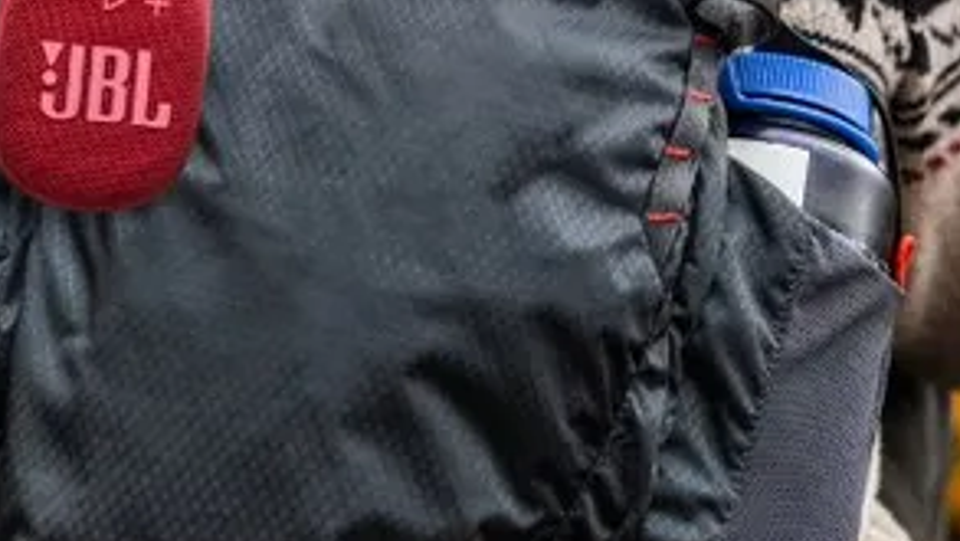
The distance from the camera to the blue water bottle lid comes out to 5 feet.
